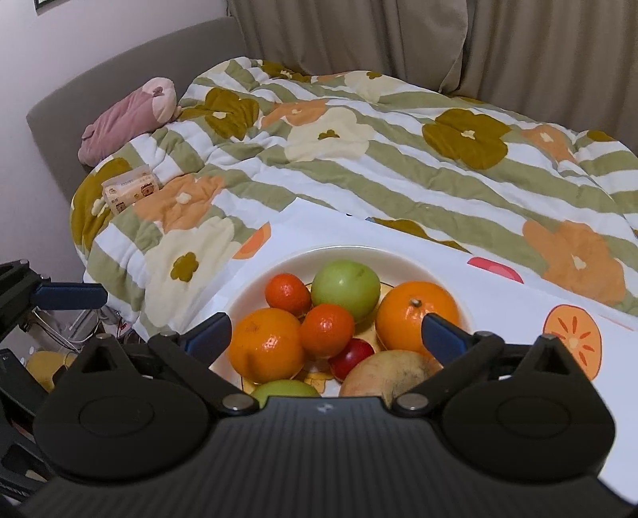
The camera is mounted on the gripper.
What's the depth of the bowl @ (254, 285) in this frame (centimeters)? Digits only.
24.4
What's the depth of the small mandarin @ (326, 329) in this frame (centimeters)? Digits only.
18.1
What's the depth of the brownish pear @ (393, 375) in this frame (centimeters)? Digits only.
14.9
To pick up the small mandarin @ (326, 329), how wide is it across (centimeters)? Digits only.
3.2
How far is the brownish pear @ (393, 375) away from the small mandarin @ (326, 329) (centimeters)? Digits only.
5.2
